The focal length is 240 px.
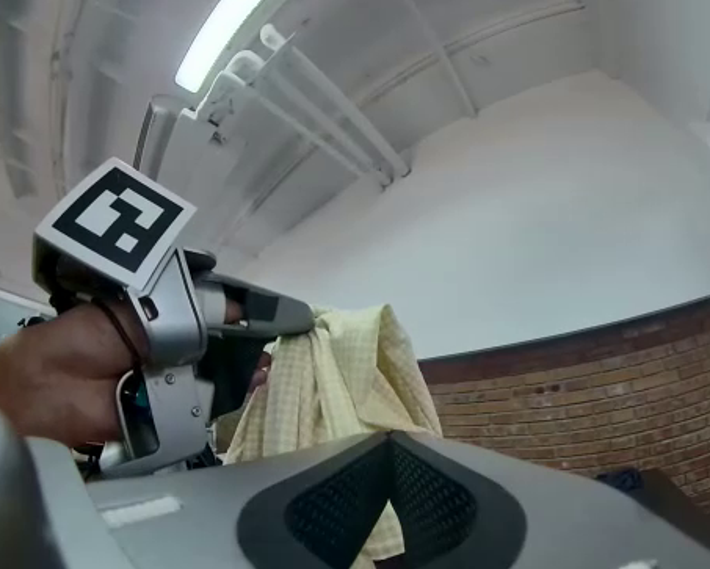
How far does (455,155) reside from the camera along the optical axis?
1.454 meters

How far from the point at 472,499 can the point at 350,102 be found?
1.720 m

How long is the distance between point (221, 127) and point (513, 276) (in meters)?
2.078

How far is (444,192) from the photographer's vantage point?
1420 mm

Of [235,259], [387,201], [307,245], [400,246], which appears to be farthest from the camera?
[235,259]

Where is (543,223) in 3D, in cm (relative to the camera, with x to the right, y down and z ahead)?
(89.1, -32.8, 93.0)

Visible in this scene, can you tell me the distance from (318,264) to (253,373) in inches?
77.92

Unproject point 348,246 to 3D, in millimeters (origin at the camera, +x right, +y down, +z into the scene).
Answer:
(-52, -300, 1907)

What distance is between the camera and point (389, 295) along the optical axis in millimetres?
1459

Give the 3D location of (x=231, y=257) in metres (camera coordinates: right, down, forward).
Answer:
(-1.767, -0.404, 3.307)

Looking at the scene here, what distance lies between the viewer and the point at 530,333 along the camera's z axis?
2.740 feet

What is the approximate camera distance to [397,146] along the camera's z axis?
183.9cm

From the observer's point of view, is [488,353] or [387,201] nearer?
[488,353]

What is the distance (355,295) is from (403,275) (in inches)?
16.06

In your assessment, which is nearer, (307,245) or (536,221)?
(536,221)

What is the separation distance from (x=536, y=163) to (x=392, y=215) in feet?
3.210

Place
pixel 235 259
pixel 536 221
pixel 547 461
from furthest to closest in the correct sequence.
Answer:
1. pixel 235 259
2. pixel 536 221
3. pixel 547 461

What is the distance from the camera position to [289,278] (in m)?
2.444

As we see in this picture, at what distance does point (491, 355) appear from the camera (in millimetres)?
1026

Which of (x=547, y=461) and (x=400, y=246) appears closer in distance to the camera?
(x=547, y=461)

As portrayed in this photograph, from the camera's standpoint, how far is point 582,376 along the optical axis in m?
0.696

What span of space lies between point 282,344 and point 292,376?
0.102 ft

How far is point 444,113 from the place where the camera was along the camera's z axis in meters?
1.540
